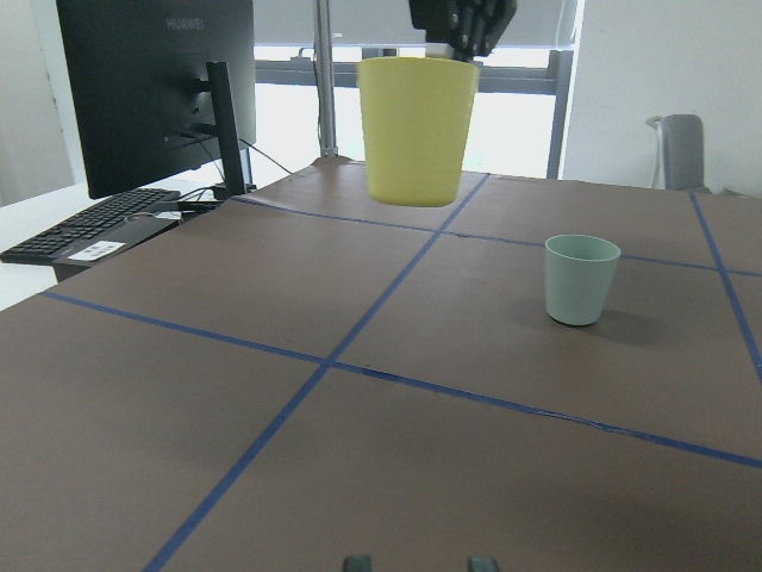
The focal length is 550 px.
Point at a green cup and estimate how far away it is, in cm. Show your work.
Position in the image: (580, 262)
Edges: (582, 235), (582, 324)
Apparent size = 324 - 235 = 89 px
Actual size: about 10.2 cm
Depth = focal length * actual size / apparent size = 550 * 10.2 / 89 = 63.0 cm
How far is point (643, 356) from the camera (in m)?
0.564
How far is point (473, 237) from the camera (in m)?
0.862
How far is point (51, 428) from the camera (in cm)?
46.3
